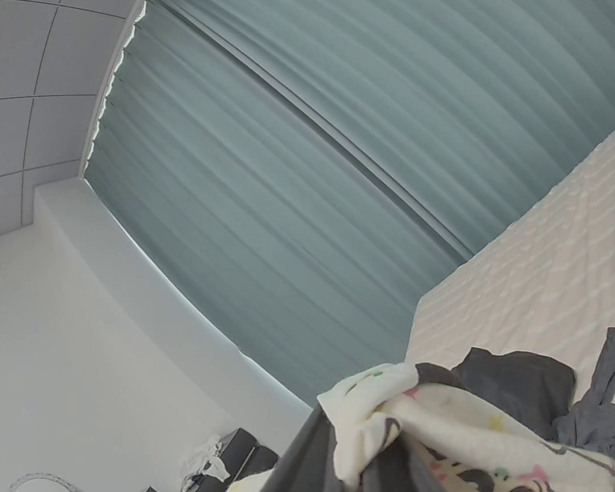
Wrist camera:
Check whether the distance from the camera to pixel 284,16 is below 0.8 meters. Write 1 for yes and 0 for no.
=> 0
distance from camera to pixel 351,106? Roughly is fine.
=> Its depth is about 1.3 meters.
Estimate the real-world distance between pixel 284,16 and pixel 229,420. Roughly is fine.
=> About 2.4 meters, straight-line.
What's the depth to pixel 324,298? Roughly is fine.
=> Its depth is about 1.7 meters.
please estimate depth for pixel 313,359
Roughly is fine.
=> The depth is 2.0 meters.
